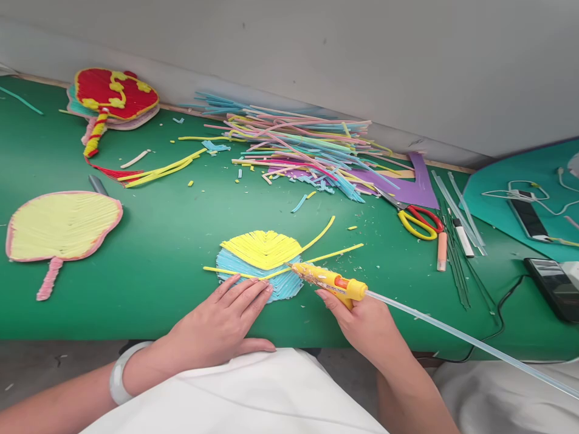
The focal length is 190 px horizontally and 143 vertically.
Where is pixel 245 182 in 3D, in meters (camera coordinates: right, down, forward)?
(-0.093, -0.095, 0.389)

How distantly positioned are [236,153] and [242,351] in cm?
46.3

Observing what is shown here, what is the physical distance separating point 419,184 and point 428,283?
13.39 inches

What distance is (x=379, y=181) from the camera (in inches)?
20.77

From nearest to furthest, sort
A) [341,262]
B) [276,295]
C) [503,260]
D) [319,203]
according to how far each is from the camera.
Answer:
[276,295] < [341,262] < [319,203] < [503,260]

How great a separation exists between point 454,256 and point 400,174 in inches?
11.45

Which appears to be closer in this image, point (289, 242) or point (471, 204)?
point (289, 242)

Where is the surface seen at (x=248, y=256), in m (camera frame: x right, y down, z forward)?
(-0.069, 0.087, 0.305)

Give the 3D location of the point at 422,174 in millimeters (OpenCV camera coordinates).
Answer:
(364, -158, 595)

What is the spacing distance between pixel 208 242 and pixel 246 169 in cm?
22.0

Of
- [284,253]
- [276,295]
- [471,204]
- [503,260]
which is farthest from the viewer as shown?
[471,204]

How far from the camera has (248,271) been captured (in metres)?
0.29

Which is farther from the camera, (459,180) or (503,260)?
(459,180)

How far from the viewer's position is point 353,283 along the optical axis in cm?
23.8

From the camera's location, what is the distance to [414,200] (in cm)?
52.8

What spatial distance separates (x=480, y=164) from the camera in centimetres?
72.8

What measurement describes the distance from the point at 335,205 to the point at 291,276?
8.73 inches

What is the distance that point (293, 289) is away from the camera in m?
0.30

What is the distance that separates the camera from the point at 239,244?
310mm

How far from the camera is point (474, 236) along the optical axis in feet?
1.73

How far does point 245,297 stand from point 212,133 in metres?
0.45

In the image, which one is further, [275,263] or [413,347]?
[413,347]

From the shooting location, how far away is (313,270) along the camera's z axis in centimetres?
27.0
